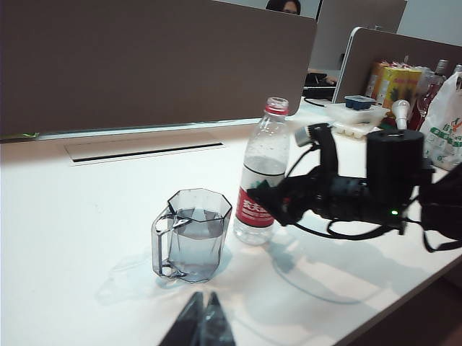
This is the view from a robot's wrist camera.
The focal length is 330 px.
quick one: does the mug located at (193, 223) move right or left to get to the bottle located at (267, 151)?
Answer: right
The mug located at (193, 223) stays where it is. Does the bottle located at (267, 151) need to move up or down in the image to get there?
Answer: down
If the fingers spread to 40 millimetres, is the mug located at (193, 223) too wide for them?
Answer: yes
